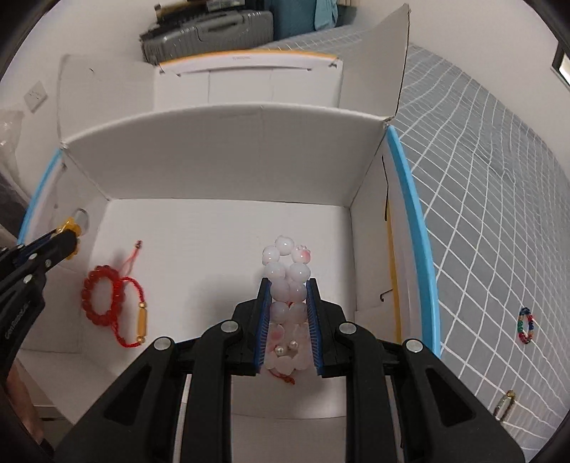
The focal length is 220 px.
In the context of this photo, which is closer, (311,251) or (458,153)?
(311,251)

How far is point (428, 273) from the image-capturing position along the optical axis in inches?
3.58

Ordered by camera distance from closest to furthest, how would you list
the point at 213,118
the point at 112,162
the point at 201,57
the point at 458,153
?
the point at 213,118, the point at 112,162, the point at 201,57, the point at 458,153

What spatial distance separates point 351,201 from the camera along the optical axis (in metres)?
0.229

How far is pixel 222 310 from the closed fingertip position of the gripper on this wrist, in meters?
0.092

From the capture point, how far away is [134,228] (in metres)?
0.217

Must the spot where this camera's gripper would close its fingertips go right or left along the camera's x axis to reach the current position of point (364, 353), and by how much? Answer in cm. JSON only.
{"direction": "right", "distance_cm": 2.2}

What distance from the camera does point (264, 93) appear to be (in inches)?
12.32

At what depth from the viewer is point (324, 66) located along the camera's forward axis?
288 mm

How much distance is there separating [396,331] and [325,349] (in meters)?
0.068

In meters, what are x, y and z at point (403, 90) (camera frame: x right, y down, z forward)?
(0.301, -0.378, 0.440)

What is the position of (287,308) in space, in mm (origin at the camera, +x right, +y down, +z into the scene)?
(-2, 40, 112)

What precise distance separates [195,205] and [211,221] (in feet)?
0.102

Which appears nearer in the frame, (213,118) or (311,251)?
(213,118)

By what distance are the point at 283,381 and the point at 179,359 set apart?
137mm

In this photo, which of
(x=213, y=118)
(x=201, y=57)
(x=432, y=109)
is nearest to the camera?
(x=213, y=118)

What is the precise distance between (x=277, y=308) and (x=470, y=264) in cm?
27.0

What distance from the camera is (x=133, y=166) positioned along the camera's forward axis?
18.1cm

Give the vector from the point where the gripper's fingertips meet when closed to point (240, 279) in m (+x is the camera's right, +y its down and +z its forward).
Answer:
(-0.048, 0.008, 0.071)

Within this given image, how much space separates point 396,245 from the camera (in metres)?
0.123

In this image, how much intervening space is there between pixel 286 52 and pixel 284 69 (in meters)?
0.036

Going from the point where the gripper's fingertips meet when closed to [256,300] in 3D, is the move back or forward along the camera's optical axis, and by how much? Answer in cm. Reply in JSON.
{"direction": "back", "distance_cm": 3.5}

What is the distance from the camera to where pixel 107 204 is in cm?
22.8

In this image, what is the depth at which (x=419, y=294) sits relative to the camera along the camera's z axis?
0.092 metres

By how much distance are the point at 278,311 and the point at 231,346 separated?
0.144 feet

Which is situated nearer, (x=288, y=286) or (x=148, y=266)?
(x=288, y=286)

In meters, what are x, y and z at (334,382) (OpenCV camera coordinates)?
(0.039, 0.135, 0.162)
